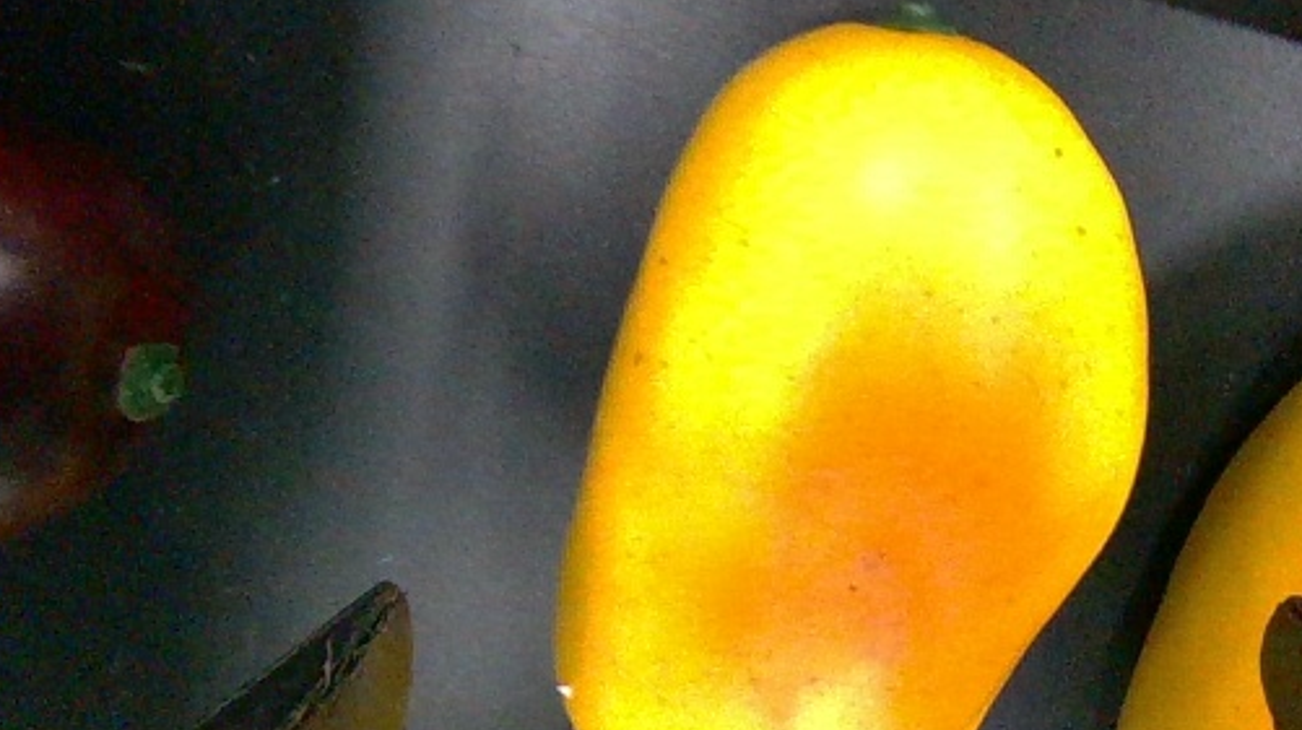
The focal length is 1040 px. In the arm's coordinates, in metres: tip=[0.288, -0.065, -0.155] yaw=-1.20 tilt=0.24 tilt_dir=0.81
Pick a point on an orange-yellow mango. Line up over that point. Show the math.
Orange-yellow mango: pixel (856, 437)
Where the gripper would land: (836, 574)
Gap right in the picture ≈ 0.001 m
Gap up in the picture ≈ 0.016 m
Picture right, in the arm's axes = (cos(yaw), sin(yaw)) = (cos(-1.20), sin(-1.20)) = (0.362, -0.932)
Picture up, in the arm's axes = (-sin(yaw), cos(yaw)) = (0.932, 0.362)
Move = gap right * picture right + gap up * picture up = 0.001 * (0.362, -0.932) + 0.016 * (0.932, 0.362) = (0.015, 0.005) m
Goal = tip + move = (0.288, -0.065) + (0.015, 0.005) = (0.303, -0.060) m
Distance to move = sqrt(0.015^2 + 0.005^2) = 0.016 m
Already lined up (within 0.02 m)? 0.016 < 0.02, so yes
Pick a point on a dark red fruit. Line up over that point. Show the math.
Dark red fruit: pixel (11, 359)
Where the gripper would land: (836, 574)
Gap right in the picture ≈ -0.088 m
Gap up in the picture ≈ 0.021 m
Picture right, in the arm's axes = (cos(yaw), sin(yaw)) = (cos(-1.20), sin(-1.20)) = (0.362, -0.932)
Picture up, in the arm's axes = (-sin(yaw), cos(yaw)) = (0.932, 0.362)
Move = gap right * picture right + gap up * picture up = -0.088 * (0.362, -0.932) + 0.021 * (0.932, 0.362) = (-0.012, 0.090) m
Goal = tip + move = (0.288, -0.065) + (-0.012, 0.090) = (0.276, 0.025) m
Distance to move = sqrt((-0.012)^2 + 0.090^2) = 0.091 m
Already lined up (within 0.02 m)? 0.091 >= 0.02, so no
